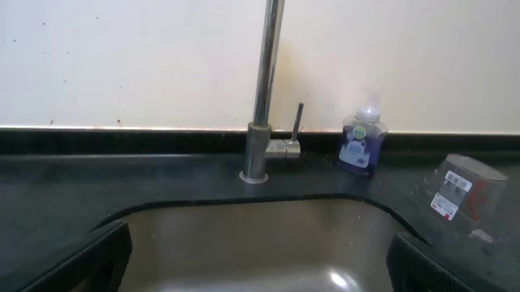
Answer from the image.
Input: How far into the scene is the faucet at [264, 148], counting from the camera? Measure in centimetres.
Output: Estimated at 41.8 centimetres.
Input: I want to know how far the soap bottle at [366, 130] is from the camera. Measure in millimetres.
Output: The camera is 478 millimetres from the soap bottle at [366, 130].
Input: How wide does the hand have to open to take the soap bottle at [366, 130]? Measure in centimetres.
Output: Around 7.4 centimetres, I'd say.
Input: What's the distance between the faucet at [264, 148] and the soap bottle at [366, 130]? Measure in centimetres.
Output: Roughly 19.6 centimetres.
